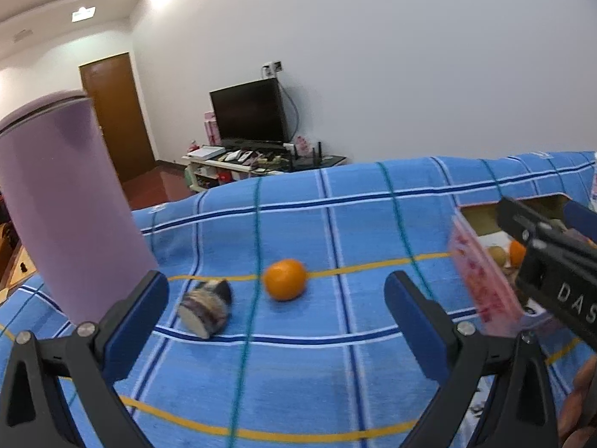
After a left-right flip of the image, is the tall lilac tumbler to the right or left of the small orange seen at (285,278)?
Answer: right
Would it be false to say the small orange seen at (285,278) is to the right of the tall lilac tumbler from the camera's view?
Answer: no
